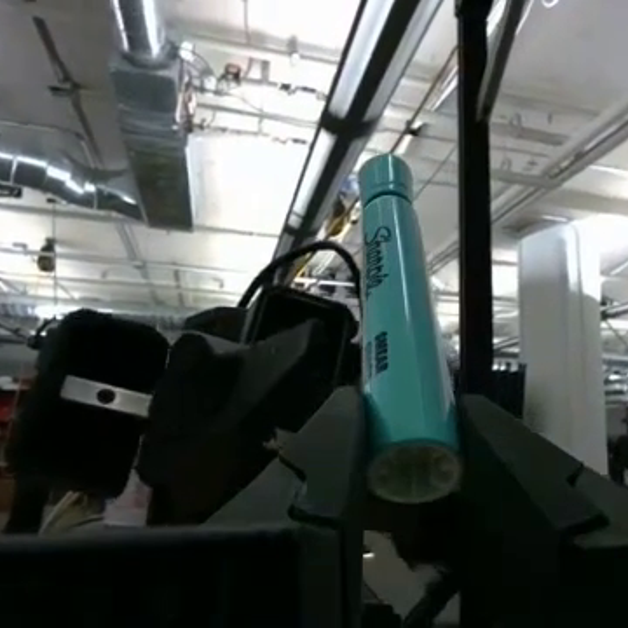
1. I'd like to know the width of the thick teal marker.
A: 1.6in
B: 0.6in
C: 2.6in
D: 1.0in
B
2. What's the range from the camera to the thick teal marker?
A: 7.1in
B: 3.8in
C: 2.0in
B
